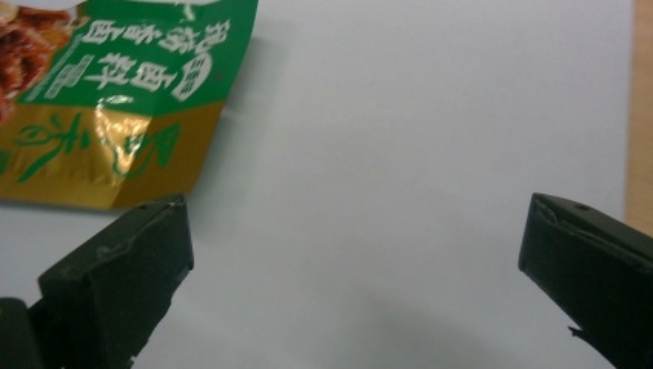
If you measured straight from pixel (214, 306) to pixel (650, 102) with a ruler, what would you get? No need to be exact. Reply in plain English. The distance is about 28 centimeters.
From where this photo was taken, how far away is pixel (120, 132)? No need to be exact. Reply in plain English. 18 centimeters.
Is pixel (177, 77) nearer to the camera than pixel (265, 56), or the other way round? Reply in plain English. Pixel (177, 77), it seems.
How far off is pixel (498, 39) from pixel (177, 77)? No need to be exact. Reply in plain English. About 22 centimeters, straight-line.
Depth to pixel (635, 329), please. No need to be exact. Reply in plain English. The camera is 6 centimeters from pixel (635, 329).
Report the depth value at pixel (650, 102). No need to be exact. Reply in plain English. Around 21 centimeters.
Please report the distance between the lens and pixel (214, 306). No need to be exact. Reply in plain English. Maybe 15 centimeters.
